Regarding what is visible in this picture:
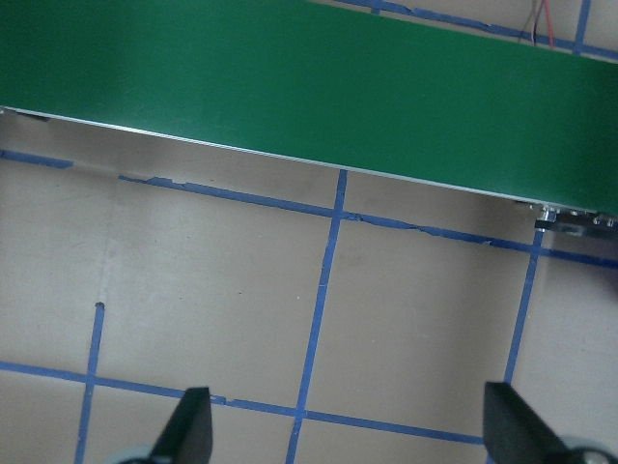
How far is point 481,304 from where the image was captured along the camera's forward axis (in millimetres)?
522

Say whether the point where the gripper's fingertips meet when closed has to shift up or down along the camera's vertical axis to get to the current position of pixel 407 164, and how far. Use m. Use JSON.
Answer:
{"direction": "up", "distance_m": 0.125}

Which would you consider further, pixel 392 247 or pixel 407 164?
pixel 392 247

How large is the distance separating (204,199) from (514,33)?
0.39 metres

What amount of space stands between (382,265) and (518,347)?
190mm

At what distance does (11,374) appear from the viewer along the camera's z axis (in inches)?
19.97

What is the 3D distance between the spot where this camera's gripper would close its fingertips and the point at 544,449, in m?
0.07

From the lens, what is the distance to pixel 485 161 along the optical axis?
1.436 ft

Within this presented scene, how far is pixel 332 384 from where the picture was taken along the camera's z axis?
20.61 inches

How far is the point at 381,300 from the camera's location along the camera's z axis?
51.7cm

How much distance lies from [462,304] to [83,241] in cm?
43.5

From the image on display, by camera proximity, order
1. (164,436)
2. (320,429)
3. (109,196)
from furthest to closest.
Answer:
(320,429), (109,196), (164,436)

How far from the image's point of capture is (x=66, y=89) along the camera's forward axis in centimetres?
41.7

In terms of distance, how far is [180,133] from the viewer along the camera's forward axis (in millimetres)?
427

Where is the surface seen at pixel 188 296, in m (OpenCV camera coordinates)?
(-0.138, 0.071, 0.508)

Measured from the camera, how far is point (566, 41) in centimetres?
49.8

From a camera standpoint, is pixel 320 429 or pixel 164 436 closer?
pixel 164 436

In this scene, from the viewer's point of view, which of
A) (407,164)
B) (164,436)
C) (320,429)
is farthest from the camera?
(320,429)

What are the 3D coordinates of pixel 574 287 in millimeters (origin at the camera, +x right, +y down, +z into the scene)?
(309, 63, 523)

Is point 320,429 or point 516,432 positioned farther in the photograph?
point 320,429

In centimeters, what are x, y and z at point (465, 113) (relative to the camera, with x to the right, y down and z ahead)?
(15.0, -11.6, 43.2)

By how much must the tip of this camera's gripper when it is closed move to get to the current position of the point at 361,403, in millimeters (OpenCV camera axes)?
(48, 142, 366)

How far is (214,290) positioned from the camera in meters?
0.51

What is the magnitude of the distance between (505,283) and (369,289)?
15.9 centimetres

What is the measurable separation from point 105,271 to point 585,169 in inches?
20.28

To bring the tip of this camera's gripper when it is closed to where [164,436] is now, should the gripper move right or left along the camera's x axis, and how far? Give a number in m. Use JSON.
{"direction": "left", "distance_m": 0.050}

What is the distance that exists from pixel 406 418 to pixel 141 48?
0.49 metres
